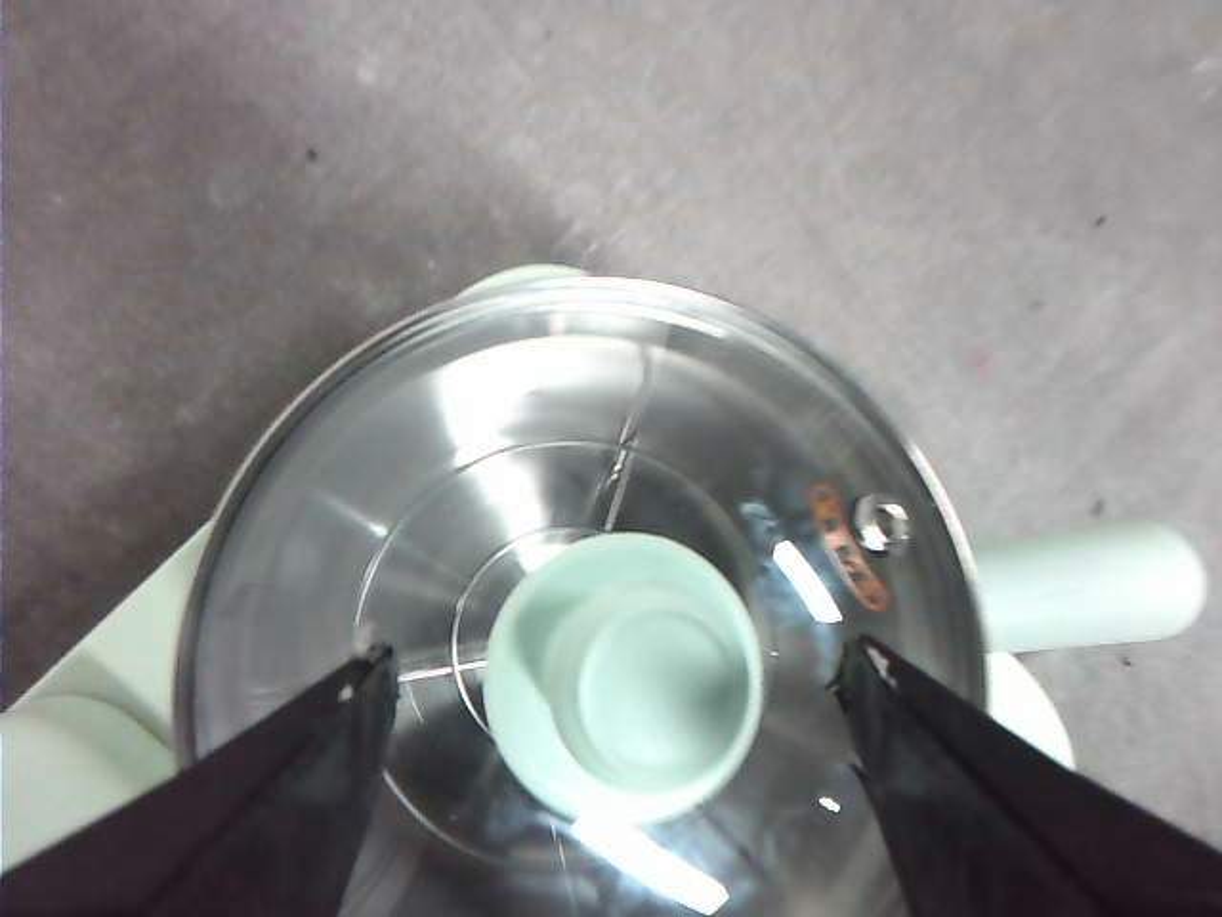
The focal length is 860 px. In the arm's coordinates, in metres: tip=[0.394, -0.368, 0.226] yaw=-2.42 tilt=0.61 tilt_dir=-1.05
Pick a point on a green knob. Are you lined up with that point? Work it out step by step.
Green knob: at (631, 673)
Going straight down, the gripper lands at: (627, 667)
Gap right in the image ≈ 0.001 m
Gap up in the image ≈ -0.001 m
Image right, in the arm's axes = (cos(yaw), sin(yaw)) = (cos(-2.42), sin(-2.42)) = (-0.751, -0.661)
Image up, in the arm's axes = (-sin(yaw), cos(yaw)) = (0.661, -0.751)
Move = gap right · image right + gap up · image up = 0.001 · (-0.751, -0.661) + (-0.001) · (0.661, -0.751) = (-0.001, 0.000) m
Target = tip + move = (0.394, -0.368) + (-0.001, 0.000) = (0.393, -0.368) m
Distance to move = √((-0.001)² + 0.000²) = 0.001 m
Lined up (within 0.02 m)? 0.001 < 0.02, so yes
